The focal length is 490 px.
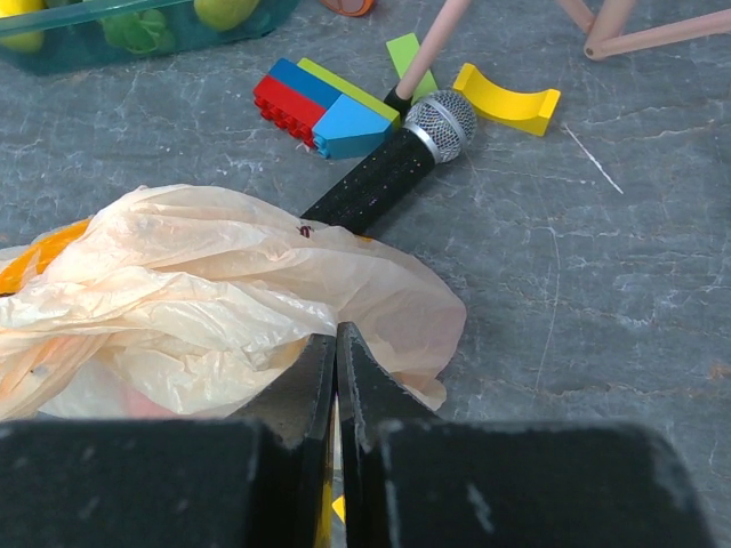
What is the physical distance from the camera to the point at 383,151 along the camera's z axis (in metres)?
0.355

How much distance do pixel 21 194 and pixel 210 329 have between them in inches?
15.72

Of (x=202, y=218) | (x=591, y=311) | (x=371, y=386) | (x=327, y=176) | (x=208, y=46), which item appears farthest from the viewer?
(x=208, y=46)

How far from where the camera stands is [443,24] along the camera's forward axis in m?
0.315

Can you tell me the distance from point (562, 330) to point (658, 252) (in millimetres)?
87

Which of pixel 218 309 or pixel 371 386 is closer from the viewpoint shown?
pixel 371 386

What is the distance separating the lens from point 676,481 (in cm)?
3.3

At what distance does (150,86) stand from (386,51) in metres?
0.217

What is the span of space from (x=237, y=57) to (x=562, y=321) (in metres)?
0.352

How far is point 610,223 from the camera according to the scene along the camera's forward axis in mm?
359

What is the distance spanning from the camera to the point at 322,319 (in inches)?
5.59

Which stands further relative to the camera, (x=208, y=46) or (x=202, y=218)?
(x=208, y=46)

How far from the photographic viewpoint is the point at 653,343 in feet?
1.095

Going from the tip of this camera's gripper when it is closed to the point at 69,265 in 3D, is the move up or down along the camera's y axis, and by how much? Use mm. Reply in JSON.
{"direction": "up", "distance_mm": 20}

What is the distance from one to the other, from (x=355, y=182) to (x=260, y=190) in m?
0.090

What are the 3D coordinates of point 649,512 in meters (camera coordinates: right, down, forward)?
(0.018, 0.015, 0.031)

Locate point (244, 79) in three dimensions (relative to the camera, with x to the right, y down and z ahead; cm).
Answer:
(-10.7, -17.2, 43.1)

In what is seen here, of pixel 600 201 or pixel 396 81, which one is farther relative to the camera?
pixel 396 81

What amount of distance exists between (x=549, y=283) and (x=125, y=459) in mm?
352

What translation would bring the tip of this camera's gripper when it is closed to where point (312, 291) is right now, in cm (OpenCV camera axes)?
(-1.0, -1.2, 2.0)

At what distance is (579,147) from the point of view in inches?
14.86

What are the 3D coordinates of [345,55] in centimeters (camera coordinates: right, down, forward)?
(-1.8, -18.9, 42.5)

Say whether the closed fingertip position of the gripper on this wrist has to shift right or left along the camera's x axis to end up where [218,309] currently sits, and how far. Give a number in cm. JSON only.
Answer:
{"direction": "left", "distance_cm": 3.4}

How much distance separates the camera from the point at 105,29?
404 mm

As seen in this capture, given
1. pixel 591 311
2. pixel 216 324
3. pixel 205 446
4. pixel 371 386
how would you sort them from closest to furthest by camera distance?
pixel 205 446 → pixel 371 386 → pixel 216 324 → pixel 591 311

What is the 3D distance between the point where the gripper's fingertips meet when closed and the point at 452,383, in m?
0.211

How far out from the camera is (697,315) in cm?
33.6
